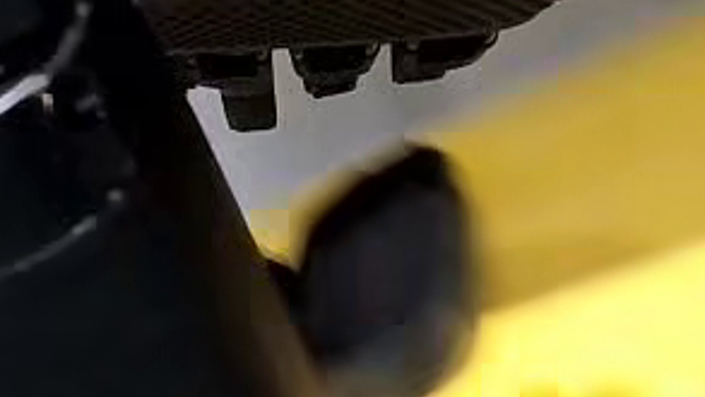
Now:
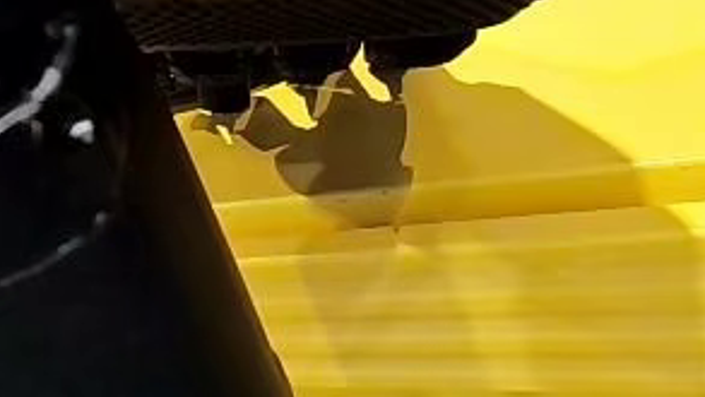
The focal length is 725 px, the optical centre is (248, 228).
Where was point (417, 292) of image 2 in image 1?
out of view
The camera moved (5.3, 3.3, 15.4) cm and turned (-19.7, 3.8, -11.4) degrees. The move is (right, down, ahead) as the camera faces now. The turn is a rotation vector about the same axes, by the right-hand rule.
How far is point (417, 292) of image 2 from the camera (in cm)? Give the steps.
Match in image 1: out of view, so can't triangulate
Estimated depth ≈ 15.5 cm
